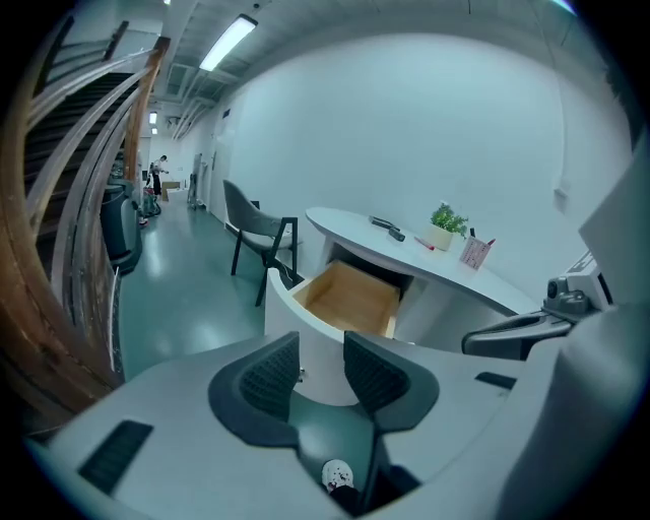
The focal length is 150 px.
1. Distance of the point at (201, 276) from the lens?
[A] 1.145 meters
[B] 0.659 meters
[A]
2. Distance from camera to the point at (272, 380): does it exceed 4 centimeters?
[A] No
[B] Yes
[B]
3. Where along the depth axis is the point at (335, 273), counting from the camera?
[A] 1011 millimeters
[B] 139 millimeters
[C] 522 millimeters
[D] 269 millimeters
[C]
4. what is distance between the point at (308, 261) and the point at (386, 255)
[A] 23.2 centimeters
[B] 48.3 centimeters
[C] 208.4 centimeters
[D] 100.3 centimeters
[D]
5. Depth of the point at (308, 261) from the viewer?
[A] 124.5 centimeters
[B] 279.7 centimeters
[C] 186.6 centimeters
[A]
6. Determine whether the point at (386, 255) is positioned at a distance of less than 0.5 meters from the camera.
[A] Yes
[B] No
[A]
